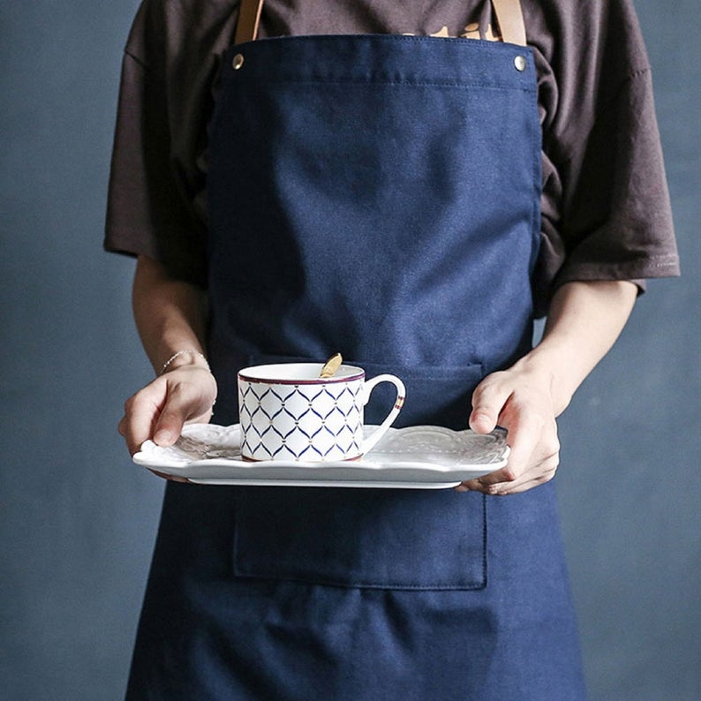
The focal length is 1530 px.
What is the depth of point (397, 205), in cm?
126.6
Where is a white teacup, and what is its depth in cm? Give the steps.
Location: (307, 412)
Edge pixels: (238, 414), (399, 410)
Size in the image = √((399 - 238)² + (414 - 410)²) = 161 px
True size ≈ 11.5 cm
Distance from the camera = focal length × true size / size in the image = 1530 × 11.5 / 161 = 109.3 cm
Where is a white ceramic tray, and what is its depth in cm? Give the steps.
Location: (366, 471)
Edge pixels: (136, 461), (507, 456)
Size in the image = √((507 - 136)² + (461 - 456)²) = 371 px
True size ≈ 26.0 cm
Distance from the camera = focal length × true size / size in the image = 1530 × 26.0 / 371 = 107.2 cm
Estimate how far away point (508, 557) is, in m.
1.27
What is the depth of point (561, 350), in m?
1.27
